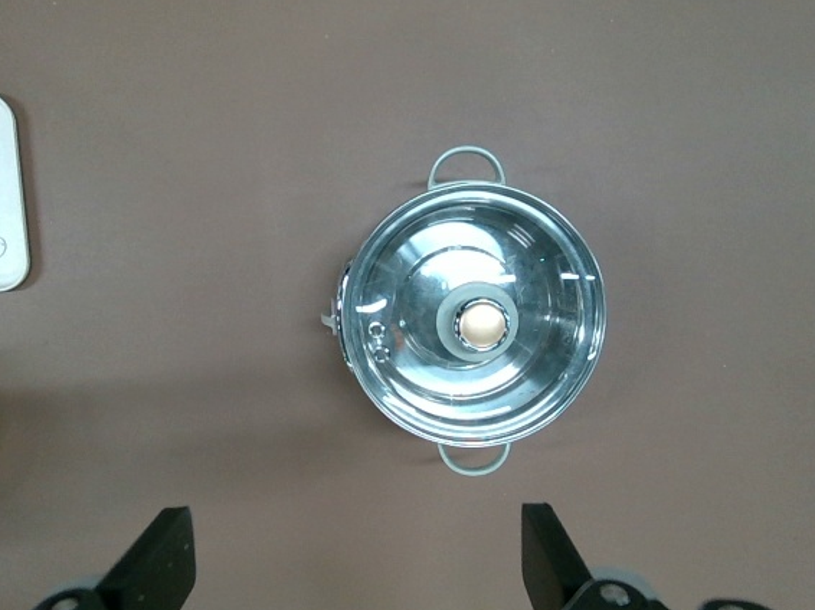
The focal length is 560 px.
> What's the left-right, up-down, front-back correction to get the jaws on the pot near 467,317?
7.3 centimeters to the right, 2.0 centimeters up, 30.2 centimeters forward
